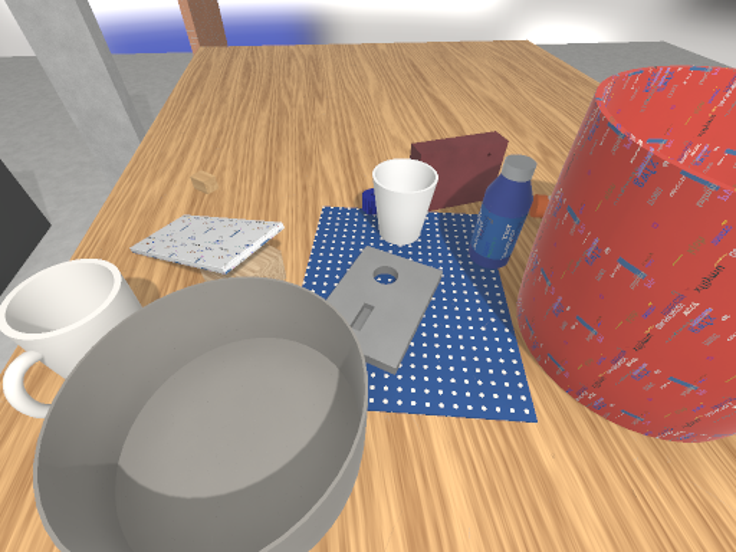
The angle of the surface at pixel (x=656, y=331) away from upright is 3°.
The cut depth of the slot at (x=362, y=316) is 0.8 cm.
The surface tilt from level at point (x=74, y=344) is 89°.
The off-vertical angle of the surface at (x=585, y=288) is 3°.
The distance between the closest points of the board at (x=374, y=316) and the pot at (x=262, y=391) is 0.8 cm.
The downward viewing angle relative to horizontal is 46°.
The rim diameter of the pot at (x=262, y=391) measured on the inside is 18.8 cm.
